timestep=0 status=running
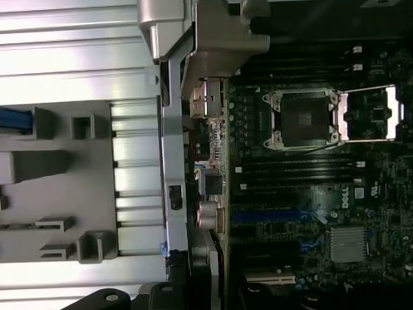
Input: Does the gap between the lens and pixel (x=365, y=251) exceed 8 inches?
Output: Yes.
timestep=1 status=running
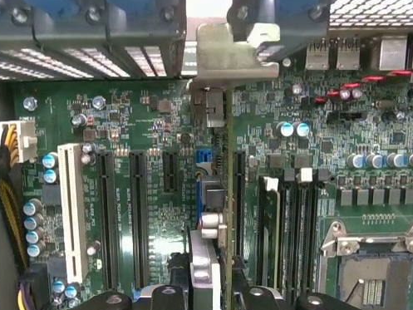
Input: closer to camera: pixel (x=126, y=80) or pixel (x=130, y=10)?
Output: Pixel (x=130, y=10).
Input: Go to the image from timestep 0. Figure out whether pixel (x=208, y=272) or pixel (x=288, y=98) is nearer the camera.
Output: Pixel (x=208, y=272).
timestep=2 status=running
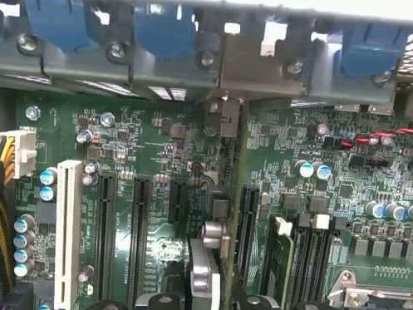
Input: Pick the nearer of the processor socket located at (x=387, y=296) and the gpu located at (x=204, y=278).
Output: The gpu.
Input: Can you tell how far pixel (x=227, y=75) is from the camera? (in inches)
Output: 3.1 inches.
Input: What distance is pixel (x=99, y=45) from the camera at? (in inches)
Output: 2.8 inches.
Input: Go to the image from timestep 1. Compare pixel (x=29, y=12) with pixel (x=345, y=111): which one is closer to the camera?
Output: Pixel (x=29, y=12).
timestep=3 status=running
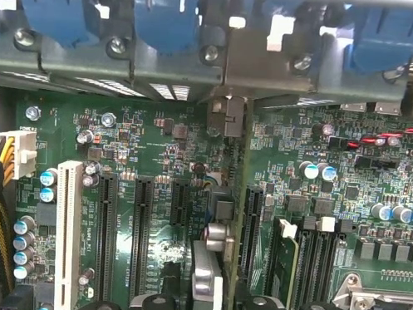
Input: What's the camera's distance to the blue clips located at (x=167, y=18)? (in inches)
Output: 2.4 inches.
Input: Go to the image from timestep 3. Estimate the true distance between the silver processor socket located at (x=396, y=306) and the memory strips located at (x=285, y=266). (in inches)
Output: 3.3 inches.
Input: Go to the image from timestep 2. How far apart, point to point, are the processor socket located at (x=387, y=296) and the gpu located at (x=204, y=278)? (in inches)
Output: 5.5 inches.
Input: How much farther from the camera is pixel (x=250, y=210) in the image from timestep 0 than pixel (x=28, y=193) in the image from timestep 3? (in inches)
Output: 9.2 inches.
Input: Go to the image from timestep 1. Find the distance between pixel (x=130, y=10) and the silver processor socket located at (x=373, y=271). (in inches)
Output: 8.8 inches.
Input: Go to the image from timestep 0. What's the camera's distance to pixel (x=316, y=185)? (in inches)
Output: 16.4 inches.
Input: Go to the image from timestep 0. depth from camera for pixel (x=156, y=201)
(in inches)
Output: 16.8 inches.
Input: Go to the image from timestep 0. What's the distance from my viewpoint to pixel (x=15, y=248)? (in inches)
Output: 16.3 inches.
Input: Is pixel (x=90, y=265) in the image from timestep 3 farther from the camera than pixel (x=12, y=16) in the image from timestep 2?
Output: Yes.
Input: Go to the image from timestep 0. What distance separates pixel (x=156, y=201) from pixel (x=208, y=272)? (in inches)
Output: 12.1 inches.
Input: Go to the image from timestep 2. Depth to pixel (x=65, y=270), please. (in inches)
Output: 7.1 inches.
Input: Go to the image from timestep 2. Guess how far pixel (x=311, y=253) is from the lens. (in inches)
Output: 7.8 inches.
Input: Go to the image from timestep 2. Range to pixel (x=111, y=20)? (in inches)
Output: 2.9 inches.
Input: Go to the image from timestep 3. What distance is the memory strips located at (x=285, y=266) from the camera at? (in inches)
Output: 7.0 inches.
